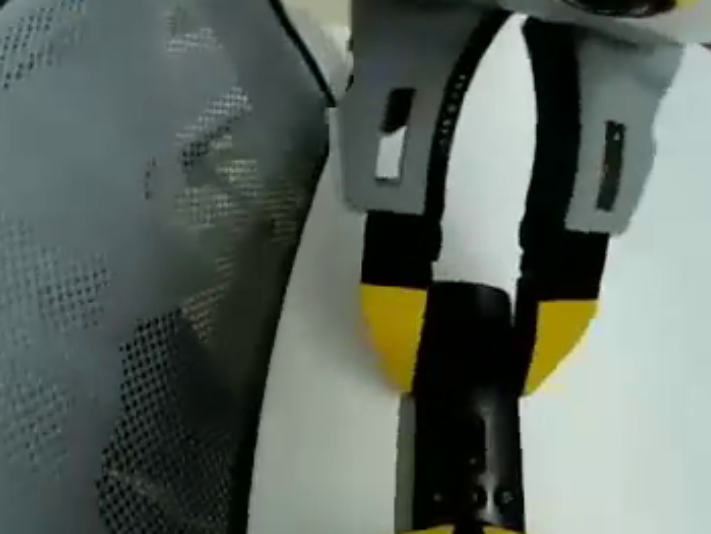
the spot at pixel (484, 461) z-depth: 5.3 inches
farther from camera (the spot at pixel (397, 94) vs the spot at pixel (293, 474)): the spot at pixel (293, 474)
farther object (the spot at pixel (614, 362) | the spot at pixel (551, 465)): the spot at pixel (614, 362)
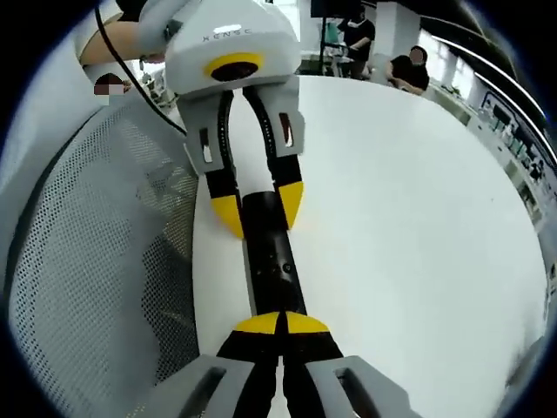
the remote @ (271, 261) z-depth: 6.2 inches
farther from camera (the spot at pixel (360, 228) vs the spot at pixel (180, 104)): the spot at pixel (360, 228)
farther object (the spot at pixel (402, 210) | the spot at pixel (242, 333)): the spot at pixel (402, 210)
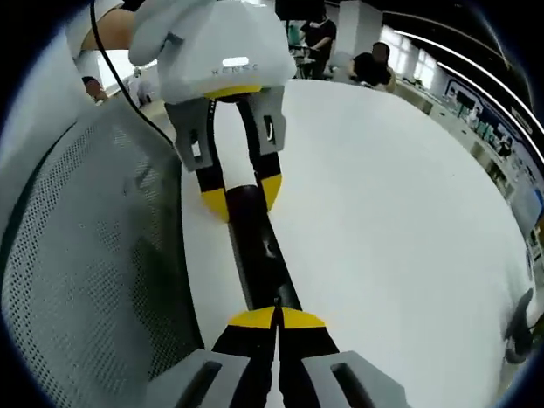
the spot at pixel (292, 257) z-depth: 6.9 inches
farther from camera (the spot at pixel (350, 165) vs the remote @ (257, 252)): the spot at pixel (350, 165)
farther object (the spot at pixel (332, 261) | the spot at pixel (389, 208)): the spot at pixel (389, 208)
